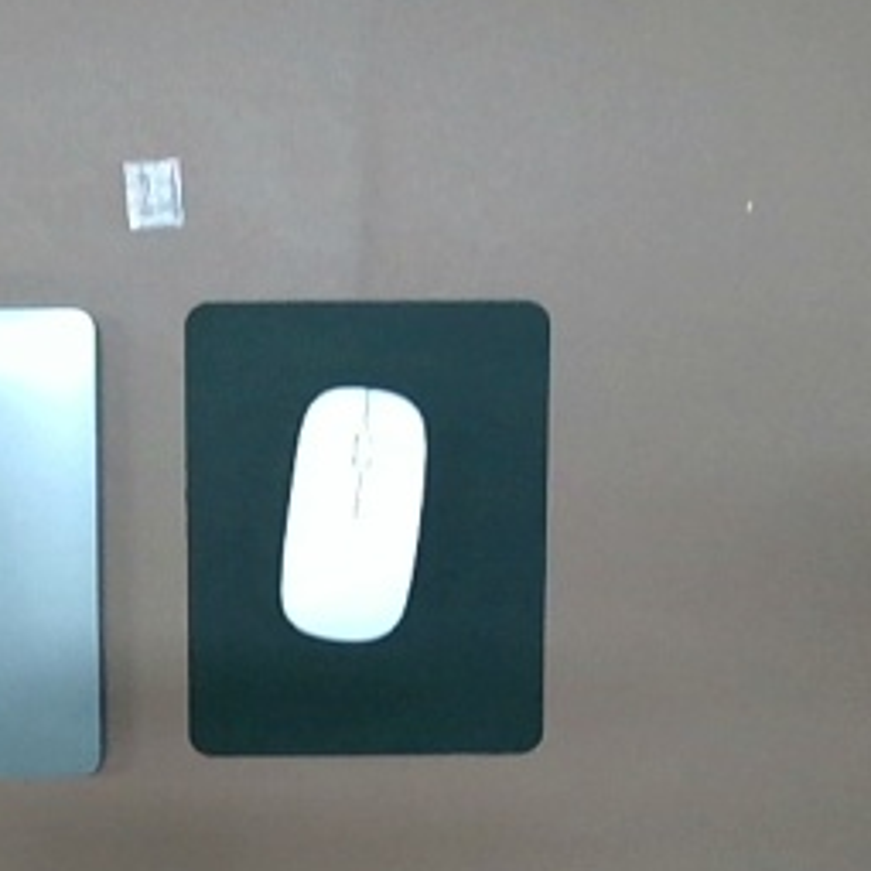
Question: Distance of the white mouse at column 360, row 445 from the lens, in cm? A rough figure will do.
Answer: 60 cm

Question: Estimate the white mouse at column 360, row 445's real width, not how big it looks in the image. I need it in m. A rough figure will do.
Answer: 0.06 m

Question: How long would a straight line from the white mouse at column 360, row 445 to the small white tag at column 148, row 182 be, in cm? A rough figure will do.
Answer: 15 cm

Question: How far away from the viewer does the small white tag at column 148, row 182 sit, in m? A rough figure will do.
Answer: 0.59 m

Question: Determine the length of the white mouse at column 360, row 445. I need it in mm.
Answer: 115 mm

